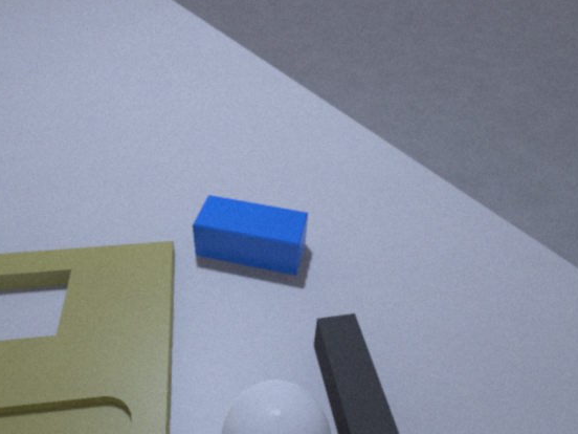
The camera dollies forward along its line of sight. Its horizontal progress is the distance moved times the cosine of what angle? 43 deg
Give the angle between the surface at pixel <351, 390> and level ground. 0 deg
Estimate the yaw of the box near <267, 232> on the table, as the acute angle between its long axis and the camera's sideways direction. 12 deg
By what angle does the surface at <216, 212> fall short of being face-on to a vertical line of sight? 0 deg
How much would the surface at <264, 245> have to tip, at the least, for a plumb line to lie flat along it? 0 deg
